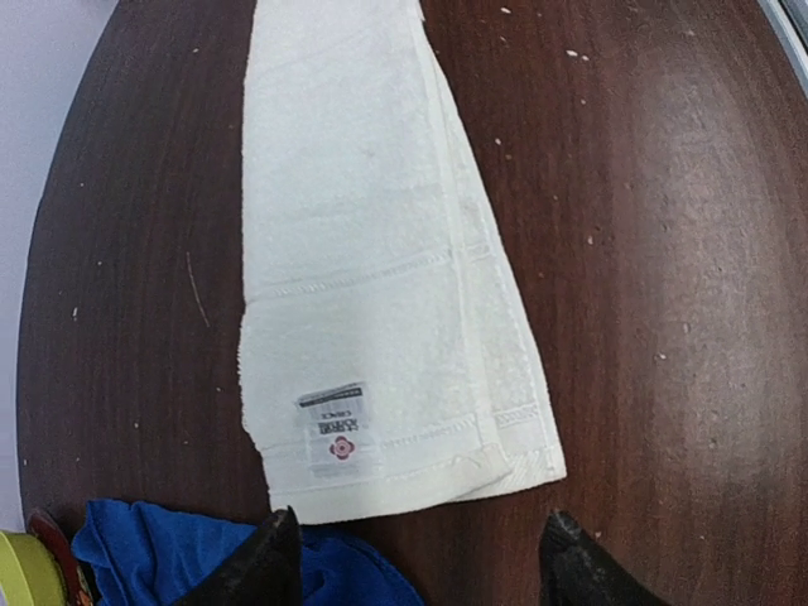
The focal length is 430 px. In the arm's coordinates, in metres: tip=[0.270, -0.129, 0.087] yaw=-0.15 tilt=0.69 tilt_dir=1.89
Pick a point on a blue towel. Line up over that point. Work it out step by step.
Blue towel: pixel (147, 552)
Spot straight below the gripper: (484, 477)
Gap right in the picture ≈ -0.206 m
Gap up in the picture ≈ -0.077 m
Picture right, in the arm's axes = (cos(yaw), sin(yaw)) = (cos(-0.15), sin(-0.15)) = (0.989, -0.149)
Picture up, in the arm's axes = (-sin(yaw), cos(yaw)) = (0.149, 0.989)
Move = gap right × picture right + gap up × picture up = -0.206 × (0.989, -0.149) + (-0.077) × (0.149, 0.989) = (-0.215, -0.045) m
Goal = tip + move = (0.270, -0.129) + (-0.215, -0.045) = (0.055, -0.174) m
Distance to move = √((-0.215)² + (-0.045)²) = 0.220 m
Lined up before the move (within 0.02 m)? 0.220 ≥ 0.02, so no
